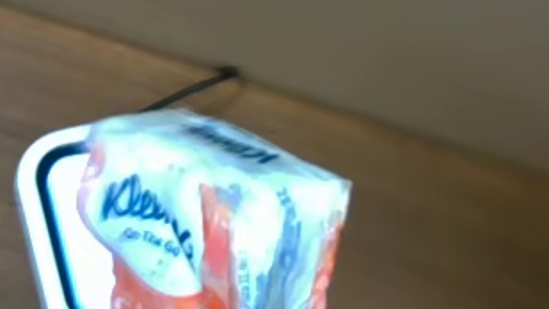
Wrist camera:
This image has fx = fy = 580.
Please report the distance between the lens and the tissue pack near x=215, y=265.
97 millimetres
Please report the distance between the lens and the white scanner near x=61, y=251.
256 millimetres
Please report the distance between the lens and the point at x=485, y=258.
425 millimetres
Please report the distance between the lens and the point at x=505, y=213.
450 millimetres
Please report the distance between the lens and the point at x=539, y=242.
448 millimetres
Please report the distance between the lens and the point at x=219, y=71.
424 millimetres
